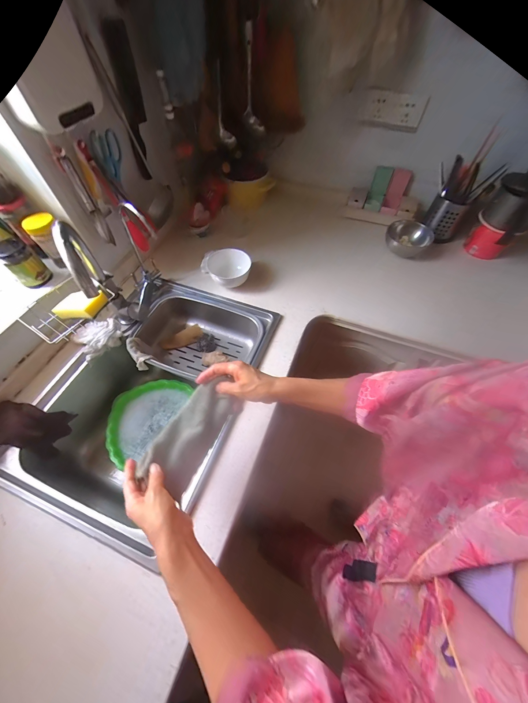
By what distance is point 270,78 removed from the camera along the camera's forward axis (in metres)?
0.997

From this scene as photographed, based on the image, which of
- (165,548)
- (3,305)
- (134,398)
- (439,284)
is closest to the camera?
(165,548)

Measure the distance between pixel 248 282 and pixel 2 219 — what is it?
0.597 meters

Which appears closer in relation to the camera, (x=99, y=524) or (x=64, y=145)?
(x=99, y=524)

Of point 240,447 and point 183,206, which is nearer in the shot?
point 240,447

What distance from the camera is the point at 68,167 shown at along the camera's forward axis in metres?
0.562

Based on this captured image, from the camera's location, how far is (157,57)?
62.6 centimetres

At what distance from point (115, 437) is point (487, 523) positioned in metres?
0.775

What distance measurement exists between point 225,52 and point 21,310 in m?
0.849

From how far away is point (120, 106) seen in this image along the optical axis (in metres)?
0.619

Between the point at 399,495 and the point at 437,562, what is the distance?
219mm

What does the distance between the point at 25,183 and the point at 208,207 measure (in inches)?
20.10

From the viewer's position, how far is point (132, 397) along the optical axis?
76.0 cm

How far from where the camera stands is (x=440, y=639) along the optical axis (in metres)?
0.194

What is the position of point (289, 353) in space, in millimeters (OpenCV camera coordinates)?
(68, 4, 678)

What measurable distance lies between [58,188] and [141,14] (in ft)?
1.476

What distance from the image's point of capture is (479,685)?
0.510 ft

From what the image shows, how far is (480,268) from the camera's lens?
940 mm

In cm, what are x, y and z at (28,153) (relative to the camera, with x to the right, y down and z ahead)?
(-46.2, -39.0, 50.8)

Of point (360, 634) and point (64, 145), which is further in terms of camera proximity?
point (64, 145)

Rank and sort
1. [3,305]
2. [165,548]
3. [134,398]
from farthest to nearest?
[134,398] → [3,305] → [165,548]

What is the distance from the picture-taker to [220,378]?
44.6cm

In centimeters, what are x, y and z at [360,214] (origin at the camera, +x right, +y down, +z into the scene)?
(36.6, -51.7, 97.7)
